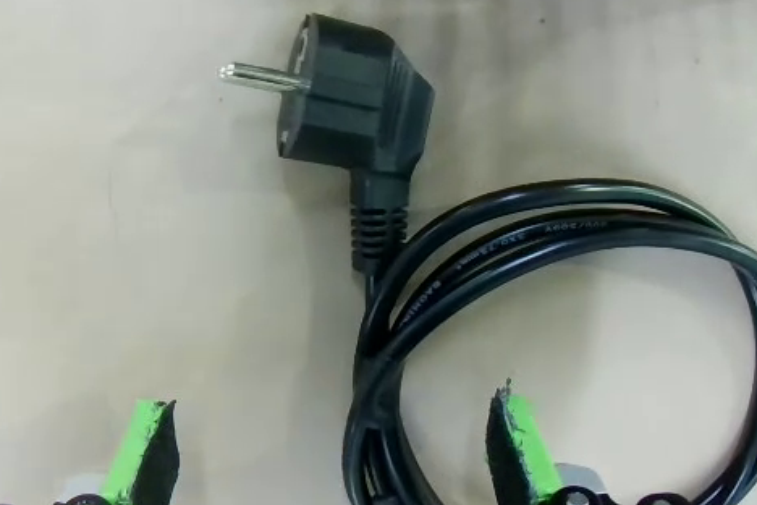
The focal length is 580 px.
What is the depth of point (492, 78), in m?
0.163
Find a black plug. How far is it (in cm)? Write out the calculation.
Location: (355, 114)
Opposite edges: (314, 162), (426, 83)
Size in pixels = √((426 − 314)² + (162 − 83)²) = 137 px
True size ≈ 3.5 cm
Distance from the camera = focal length × true size / size in pixels = 580 × 3.5 / 137 = 14.8 cm
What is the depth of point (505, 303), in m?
0.169
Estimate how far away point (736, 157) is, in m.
0.163
